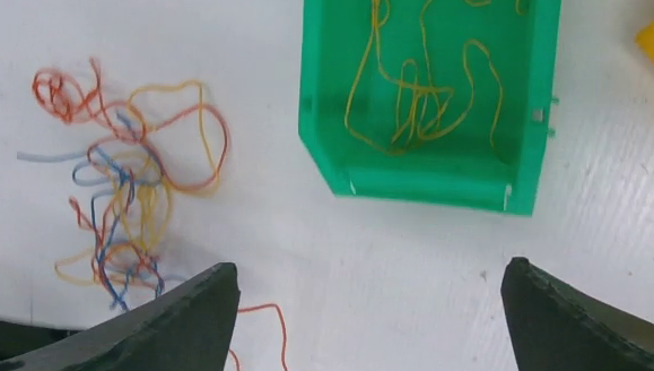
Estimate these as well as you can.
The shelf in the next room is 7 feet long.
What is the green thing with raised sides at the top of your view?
A plastic bin or tray
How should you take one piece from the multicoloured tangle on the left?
Pinch one end and pull gently
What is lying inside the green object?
Yellow string
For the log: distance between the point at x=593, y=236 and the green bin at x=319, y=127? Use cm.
17.7 cm.
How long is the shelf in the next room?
7 feet
